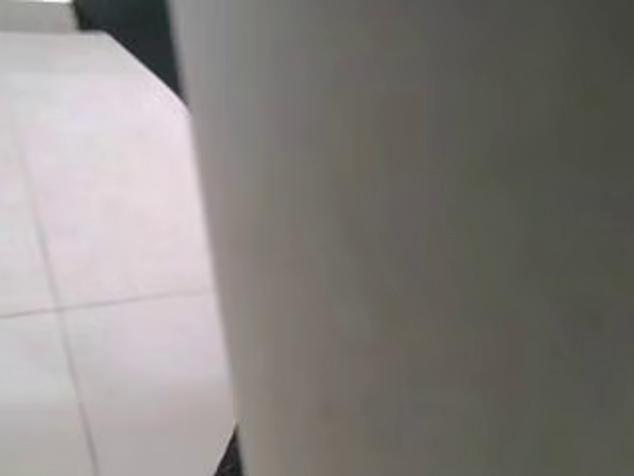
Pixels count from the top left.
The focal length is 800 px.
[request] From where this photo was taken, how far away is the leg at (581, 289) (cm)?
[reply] Depth: 4.3 centimeters.
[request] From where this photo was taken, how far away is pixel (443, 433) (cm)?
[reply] Depth: 4.9 centimeters.
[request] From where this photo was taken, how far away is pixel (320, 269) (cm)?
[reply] Depth: 5.0 centimeters.
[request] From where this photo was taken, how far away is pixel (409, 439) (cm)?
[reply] Depth: 5.0 centimeters.
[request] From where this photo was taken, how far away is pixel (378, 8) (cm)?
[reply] Depth: 4.3 centimeters.
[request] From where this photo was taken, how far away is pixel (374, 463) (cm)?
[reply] Depth: 5.2 centimeters.
